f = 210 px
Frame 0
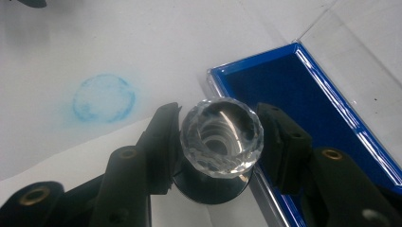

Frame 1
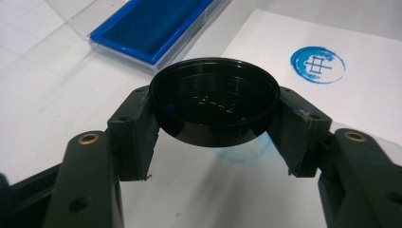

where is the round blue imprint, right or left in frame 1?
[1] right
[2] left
[1] right
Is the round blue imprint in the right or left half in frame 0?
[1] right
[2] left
[2] left
